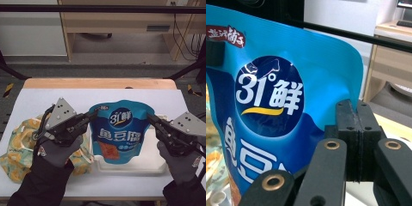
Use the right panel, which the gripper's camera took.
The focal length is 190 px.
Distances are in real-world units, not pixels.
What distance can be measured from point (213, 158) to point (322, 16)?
1554mm

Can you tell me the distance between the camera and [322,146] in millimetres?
69

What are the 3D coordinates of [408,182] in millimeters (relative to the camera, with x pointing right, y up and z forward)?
(28, -22, 49)

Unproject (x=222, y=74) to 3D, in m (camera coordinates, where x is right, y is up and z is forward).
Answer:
(-0.078, 0.026, 0.182)

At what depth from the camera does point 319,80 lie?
0.397ft

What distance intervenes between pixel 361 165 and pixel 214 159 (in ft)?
0.94

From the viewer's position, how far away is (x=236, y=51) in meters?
0.17

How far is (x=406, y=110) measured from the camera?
65.20 inches

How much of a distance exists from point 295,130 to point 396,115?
1650 millimetres

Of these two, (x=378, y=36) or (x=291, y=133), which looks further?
(x=378, y=36)

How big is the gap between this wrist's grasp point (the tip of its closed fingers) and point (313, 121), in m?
0.03

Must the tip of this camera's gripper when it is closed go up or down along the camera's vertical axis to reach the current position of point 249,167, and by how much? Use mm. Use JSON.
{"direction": "down", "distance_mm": 52}

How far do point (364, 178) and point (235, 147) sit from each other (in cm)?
14.3

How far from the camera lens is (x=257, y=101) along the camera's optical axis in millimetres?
164

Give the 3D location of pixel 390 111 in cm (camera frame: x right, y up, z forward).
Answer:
(75.8, -8.4, 163.8)

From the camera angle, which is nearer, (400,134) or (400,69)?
(400,134)

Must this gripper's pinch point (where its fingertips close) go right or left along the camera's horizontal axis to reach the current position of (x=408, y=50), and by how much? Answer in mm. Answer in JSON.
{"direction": "right", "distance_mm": 547}

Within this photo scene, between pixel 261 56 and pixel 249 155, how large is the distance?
90mm

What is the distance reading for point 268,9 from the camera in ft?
4.85

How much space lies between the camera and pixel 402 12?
1.74 meters

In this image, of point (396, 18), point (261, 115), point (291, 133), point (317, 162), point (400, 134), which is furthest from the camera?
point (396, 18)

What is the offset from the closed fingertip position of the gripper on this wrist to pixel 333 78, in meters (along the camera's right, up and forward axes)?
(-0.009, 0.024, 0.006)

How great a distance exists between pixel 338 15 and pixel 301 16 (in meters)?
0.30

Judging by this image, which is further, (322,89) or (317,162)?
(322,89)

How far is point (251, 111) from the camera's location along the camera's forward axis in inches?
6.65

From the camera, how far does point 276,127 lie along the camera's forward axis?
6.15 inches

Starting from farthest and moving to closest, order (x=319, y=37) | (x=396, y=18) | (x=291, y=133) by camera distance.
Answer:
(x=396, y=18), (x=291, y=133), (x=319, y=37)
